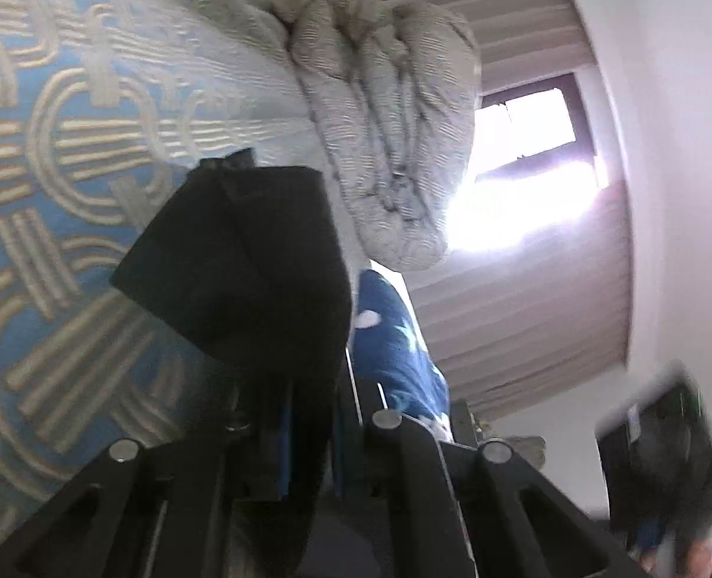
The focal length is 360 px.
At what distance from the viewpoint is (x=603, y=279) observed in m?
2.56

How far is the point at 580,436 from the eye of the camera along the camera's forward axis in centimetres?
260.0

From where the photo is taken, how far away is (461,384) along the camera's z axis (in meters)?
2.95

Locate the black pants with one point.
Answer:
[255,265]

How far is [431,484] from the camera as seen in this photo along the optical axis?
6.6 cm

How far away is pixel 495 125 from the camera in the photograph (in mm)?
2277

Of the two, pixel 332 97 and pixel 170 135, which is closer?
pixel 170 135

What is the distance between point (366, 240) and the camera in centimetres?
76.9

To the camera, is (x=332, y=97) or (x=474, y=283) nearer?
(x=332, y=97)

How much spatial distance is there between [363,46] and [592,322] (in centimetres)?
301.7

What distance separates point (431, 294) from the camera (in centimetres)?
258.3

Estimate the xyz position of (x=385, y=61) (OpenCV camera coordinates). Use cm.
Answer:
(8.1, -50.4, 70.4)

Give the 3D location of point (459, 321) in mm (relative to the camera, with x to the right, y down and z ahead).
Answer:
(776, 244, 2677)

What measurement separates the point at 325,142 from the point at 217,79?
48.3 cm

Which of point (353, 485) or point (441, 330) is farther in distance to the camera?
point (441, 330)

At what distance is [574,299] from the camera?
263.3 cm

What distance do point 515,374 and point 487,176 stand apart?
1677 millimetres

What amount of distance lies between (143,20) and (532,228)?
2.67 m
